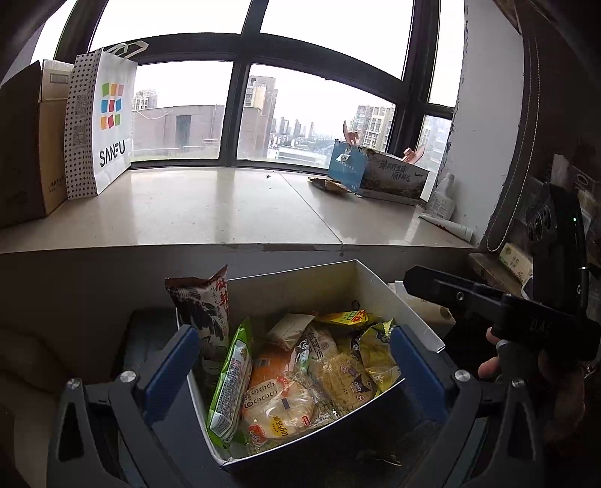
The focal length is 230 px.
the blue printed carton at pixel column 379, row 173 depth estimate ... 68 centimeters.
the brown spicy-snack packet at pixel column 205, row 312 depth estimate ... 23 centimeters.
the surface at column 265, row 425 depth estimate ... 19 centimeters.
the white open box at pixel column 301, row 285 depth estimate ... 35 centimeters.
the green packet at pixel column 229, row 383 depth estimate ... 19 centimeters.
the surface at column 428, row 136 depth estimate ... 78 centimeters.
